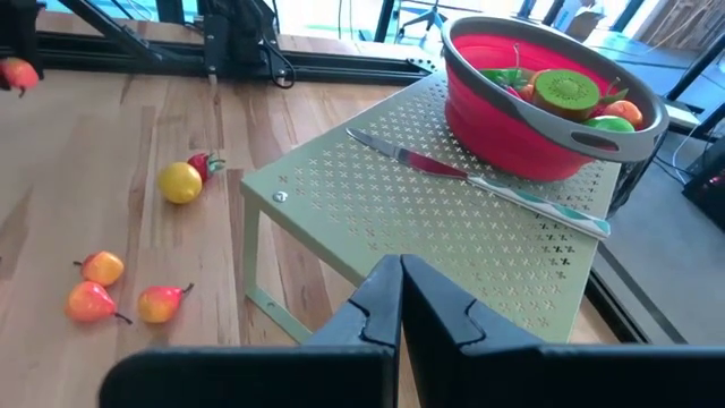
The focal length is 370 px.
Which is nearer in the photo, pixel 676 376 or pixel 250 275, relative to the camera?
pixel 676 376

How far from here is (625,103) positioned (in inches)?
11.85

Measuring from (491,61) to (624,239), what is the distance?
2.024 metres

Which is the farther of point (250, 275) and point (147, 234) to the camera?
point (147, 234)

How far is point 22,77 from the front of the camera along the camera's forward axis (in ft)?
1.228

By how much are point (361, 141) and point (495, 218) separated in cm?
12.6

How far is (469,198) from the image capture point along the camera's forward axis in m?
0.295

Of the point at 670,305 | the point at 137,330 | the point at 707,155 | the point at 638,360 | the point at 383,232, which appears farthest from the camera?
the point at 707,155

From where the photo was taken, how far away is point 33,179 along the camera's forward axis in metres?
0.387

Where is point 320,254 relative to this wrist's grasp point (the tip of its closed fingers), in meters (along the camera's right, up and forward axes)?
(-0.042, -0.014, 0.126)

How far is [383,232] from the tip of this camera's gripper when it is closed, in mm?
140

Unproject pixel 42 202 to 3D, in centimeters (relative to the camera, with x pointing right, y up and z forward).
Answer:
(-33.6, 0.2, 37.2)

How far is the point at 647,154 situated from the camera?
0.810ft

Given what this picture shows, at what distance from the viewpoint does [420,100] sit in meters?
0.386

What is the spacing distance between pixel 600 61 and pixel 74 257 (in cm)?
54.4

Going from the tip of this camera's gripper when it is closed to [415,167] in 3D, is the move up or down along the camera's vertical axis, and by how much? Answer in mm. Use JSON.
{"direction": "up", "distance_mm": 49}

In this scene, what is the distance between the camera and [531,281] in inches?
9.84

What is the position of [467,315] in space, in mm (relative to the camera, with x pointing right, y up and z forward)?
(18, -21, 67)

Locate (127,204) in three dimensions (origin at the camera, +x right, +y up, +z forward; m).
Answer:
(-0.263, -0.001, 0.394)

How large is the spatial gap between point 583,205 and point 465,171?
0.365ft

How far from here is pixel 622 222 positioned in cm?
204.3

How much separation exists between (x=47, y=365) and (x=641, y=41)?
18.762 ft

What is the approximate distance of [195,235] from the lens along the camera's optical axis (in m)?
0.388

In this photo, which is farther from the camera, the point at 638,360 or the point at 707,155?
the point at 707,155

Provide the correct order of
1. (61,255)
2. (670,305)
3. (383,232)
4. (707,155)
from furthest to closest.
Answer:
(707,155)
(670,305)
(61,255)
(383,232)

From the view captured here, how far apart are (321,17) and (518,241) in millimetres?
3079

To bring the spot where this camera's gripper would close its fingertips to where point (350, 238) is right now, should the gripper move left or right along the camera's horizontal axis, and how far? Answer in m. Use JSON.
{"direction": "left", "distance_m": 0.023}
